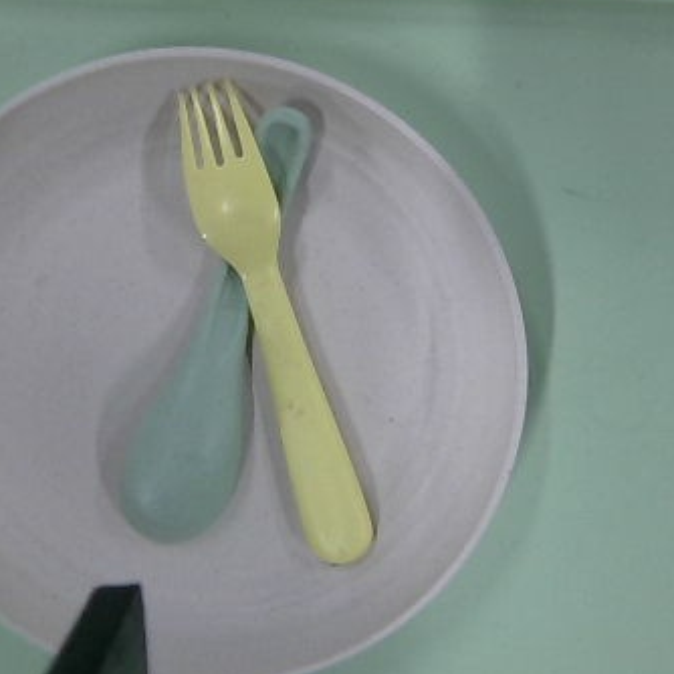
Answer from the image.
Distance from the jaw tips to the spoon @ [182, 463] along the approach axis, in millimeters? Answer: 147mm
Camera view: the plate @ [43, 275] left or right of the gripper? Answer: Left
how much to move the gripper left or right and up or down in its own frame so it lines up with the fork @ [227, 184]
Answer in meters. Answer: Left by 0.050m / up by 0.068m
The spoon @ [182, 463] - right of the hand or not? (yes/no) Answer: No
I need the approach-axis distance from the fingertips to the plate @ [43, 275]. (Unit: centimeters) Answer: 14.7cm
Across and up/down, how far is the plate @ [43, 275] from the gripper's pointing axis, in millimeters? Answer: Left by 113mm / up by 39mm
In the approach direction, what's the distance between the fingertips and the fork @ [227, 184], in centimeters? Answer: 12.8cm
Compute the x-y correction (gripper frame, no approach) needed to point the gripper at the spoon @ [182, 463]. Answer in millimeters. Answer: Left by 69mm / down by 24mm
